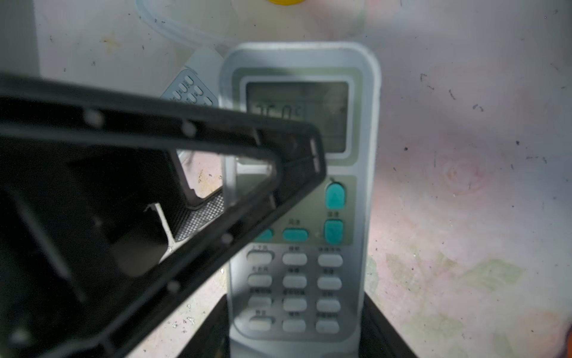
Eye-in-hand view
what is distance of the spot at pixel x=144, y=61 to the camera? 8.5 inches
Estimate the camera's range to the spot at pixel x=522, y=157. 7.2 inches
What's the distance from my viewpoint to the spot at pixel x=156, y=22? 8.4 inches
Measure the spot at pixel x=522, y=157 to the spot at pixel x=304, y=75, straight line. 9.4 inches
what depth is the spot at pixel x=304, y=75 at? 2.6 inches
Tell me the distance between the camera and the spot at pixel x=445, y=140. 7.5 inches
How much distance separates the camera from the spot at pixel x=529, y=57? 7.1 inches
